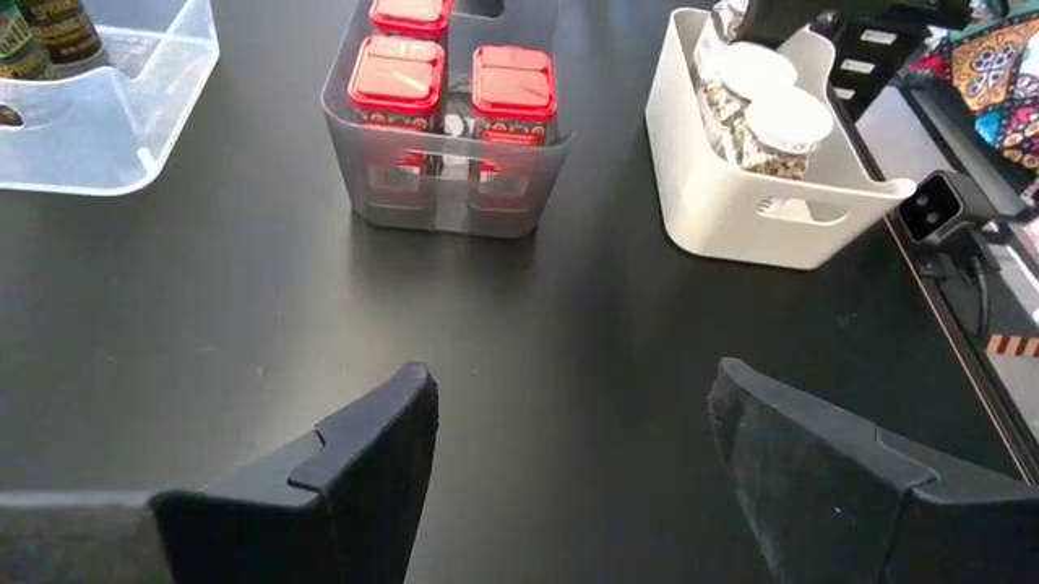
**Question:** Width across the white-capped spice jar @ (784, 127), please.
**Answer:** 42 millimeters.

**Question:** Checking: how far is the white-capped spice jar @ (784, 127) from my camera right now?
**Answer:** 290 millimeters.

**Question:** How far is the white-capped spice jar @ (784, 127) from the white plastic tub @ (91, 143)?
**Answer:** 384 millimeters.

